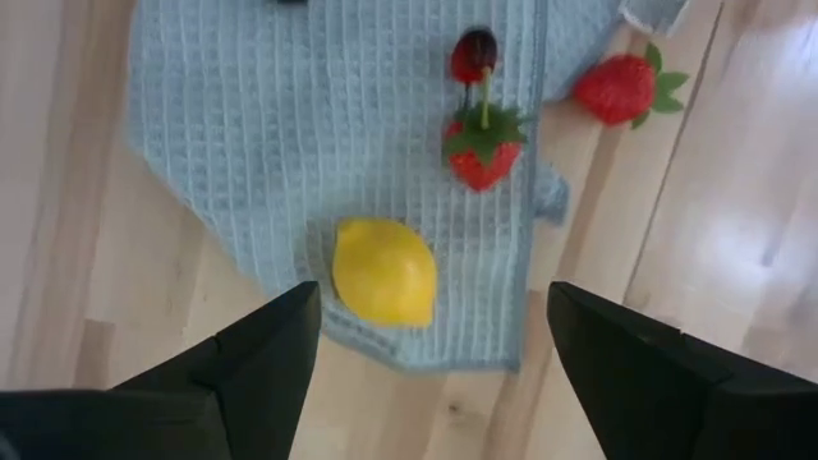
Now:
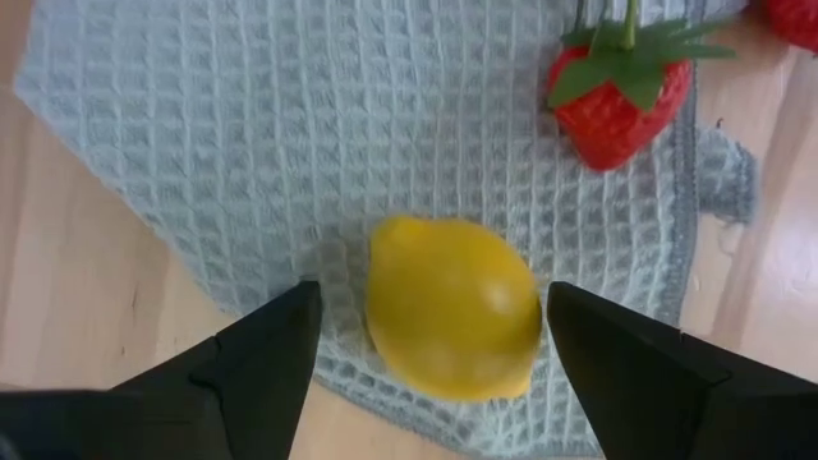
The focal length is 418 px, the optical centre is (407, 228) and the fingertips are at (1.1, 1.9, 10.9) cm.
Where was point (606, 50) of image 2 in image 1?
[473, 128]
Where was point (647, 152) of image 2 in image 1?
[508, 181]
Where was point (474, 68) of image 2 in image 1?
[403, 128]
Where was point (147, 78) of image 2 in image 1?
[205, 133]
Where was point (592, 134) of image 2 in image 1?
[466, 173]
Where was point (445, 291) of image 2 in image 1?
[380, 261]
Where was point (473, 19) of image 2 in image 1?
[402, 99]
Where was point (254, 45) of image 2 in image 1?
[268, 112]
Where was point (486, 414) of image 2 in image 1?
[407, 340]
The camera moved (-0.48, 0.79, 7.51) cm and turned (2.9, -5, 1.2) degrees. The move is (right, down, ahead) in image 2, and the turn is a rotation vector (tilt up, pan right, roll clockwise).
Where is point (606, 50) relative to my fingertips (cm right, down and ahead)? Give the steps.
Match in image 1: (473, 128)
Lens distortion: small
With the camera's turn undone = (473, 128) rotated by (-2.9, 5, -1.2) degrees = (508, 147)
Disparity in x = 508 - 606 = -98 px
Pixels from centre = 508 - 407 = 101 px
Depth = (focal length × move right - pixels from centre × move ahead) / disparity = (418 × (-0.48) - 101 × 7.51) / (-98) = (-200.64 - 758.51) / (-98) = -959.15 / (-98) = 9.8 cm
Right of the camera = (x - centre x) × depth / focal length = (606 - 407) × 9.8 / 418 = 4.7 cm
Down from the camera = (y - centre y) × depth / focal length = (50 - 228) × 9.8 / 418 = -4.2 cm
From the fingertips = (right, down, depth) - fingertips = (4.7, -4.2, 9.8) - (1.1, 1.9, 10.9) = (3.6, -6.1, -1.1) cm
Between the fingers? no
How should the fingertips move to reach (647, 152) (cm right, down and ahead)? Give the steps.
Match in image 1: (508, 181)
Lens distortion: small
With the camera's turn undone = (508, 181) rotated by (-2.9, 5, -1.2) degrees = (546, 199)
Disparity in x = 546 - 647 = -101 px
Pixels from centre = 546 - 407 = 139 px
Depth = (focal length × move right - pixels from centre × move ahead) / disparity = (418 × (-0.48) - 139 × 7.51) / (-101) = (-200.64 - 1043.89) / (-101) = -1244.53 / (-101) = 12.3 cm
Right of the camera = (x - centre x) × depth / focal length = (647 - 407) × 12.3 / 418 = 7.1 cm
Down from the camera = (y - centre y) × depth / focal length = (152 - 228) × 12.3 / 418 = -2.2 cm
From the fingertips = (right, down, depth) - fingertips = (7.1, -2.2, 12.3) - (1.1, 1.9, 10.9) = (6.0, -4.1, 1.4) cm
Between the fingers? no
